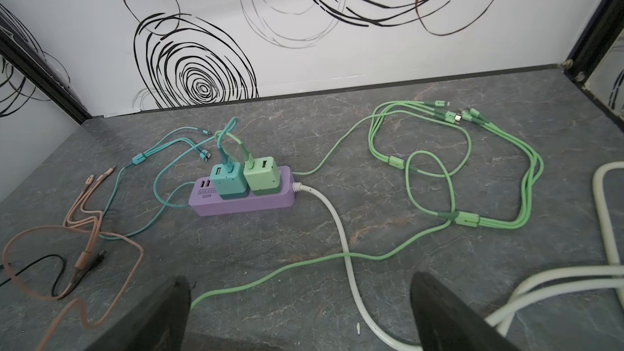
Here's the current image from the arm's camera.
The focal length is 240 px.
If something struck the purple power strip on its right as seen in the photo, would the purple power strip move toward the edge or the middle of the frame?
The edge.
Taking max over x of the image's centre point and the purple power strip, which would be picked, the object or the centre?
The centre.
